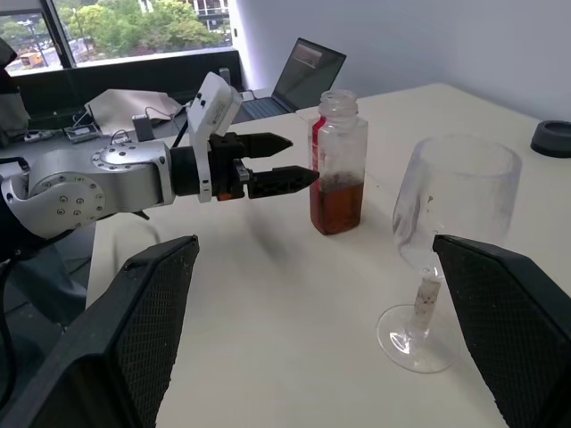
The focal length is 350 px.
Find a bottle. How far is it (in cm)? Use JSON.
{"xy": [337, 134], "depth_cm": 34.1}
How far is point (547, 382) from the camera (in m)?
0.061
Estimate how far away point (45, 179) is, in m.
0.275
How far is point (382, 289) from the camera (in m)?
0.341
